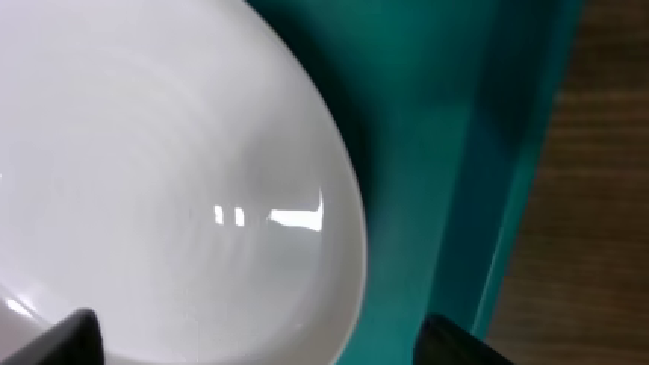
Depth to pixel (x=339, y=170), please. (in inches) approximately 5.7 in
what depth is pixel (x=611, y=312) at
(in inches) approximately 6.2 in
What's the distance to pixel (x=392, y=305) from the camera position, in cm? approximately 17.1 cm
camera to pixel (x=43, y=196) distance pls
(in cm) approximately 17.1 cm
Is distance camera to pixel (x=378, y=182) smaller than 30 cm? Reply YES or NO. YES
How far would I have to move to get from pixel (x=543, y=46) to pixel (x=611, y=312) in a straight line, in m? approximately 0.084 m
